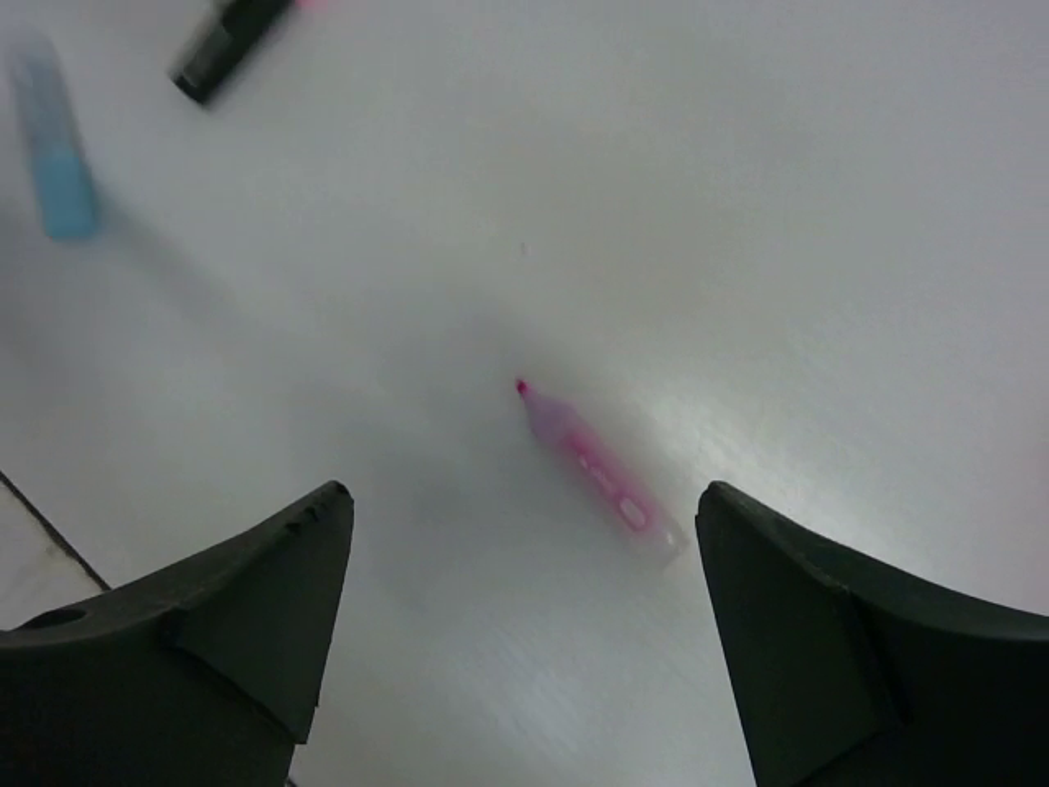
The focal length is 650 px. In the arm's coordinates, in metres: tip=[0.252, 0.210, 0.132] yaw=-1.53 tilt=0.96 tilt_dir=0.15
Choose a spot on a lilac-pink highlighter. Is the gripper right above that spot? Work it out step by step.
Lilac-pink highlighter: pixel (559, 427)
Spot straight below the gripper: (574, 483)
Gap right in the image ≈ -0.006 m
Gap up in the image ≈ 0.025 m
Image right, in the arm's axes = (cos(yaw), sin(yaw)) = (cos(-1.53), sin(-1.53)) = (0.041, -0.999)
Image up, in the arm's axes = (-sin(yaw), cos(yaw)) = (0.999, 0.041)
Move = gap right × image right + gap up × image up = -0.006 × (0.041, -0.999) + 0.025 × (0.999, 0.041) = (0.025, 0.007) m
Target = tip + move = (0.252, 0.210) + (0.025, 0.007) = (0.277, 0.217) m
Distance to move = √(0.025² + 0.007²) = 0.026 m
Lined up (within 0.02 m)? 0.026 ≥ 0.02, so no
